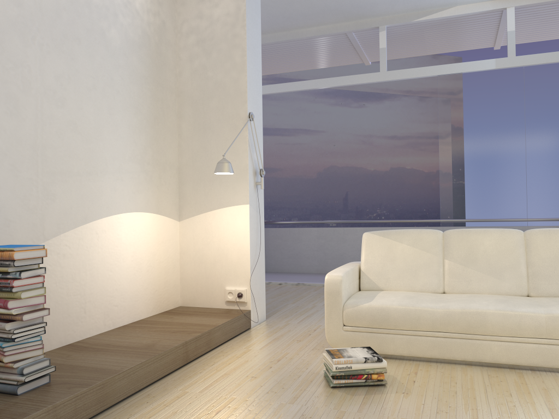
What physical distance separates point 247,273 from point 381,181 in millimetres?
8411

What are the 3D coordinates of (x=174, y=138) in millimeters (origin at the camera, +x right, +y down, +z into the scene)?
(-963, -648, 4437)

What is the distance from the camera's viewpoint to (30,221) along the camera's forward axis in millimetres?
2915

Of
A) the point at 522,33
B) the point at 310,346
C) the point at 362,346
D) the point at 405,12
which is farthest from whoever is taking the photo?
the point at 522,33

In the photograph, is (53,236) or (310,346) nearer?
(53,236)

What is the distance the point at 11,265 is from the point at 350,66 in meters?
11.2

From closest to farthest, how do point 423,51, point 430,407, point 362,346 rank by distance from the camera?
point 430,407 < point 362,346 < point 423,51

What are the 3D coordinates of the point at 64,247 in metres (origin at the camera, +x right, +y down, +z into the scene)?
(-1.41, 0.25, 3.17)

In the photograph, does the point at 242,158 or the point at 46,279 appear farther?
the point at 242,158

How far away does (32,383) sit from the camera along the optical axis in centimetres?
235

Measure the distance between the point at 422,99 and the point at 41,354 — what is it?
11.8 metres

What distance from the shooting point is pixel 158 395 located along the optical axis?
8.81 ft

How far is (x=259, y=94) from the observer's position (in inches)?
178

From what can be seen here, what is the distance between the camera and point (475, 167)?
6033 mm

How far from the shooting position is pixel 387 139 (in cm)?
1215

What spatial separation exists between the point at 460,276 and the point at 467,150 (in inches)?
114

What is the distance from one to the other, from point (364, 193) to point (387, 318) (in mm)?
8809

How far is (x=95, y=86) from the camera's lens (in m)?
3.47

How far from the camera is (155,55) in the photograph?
418cm

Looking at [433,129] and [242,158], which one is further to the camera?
[433,129]

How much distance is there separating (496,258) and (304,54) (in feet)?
16.5

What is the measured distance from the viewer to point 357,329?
11.0ft

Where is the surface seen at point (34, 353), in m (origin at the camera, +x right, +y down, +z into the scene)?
(-1.21, 0.71, 2.40)
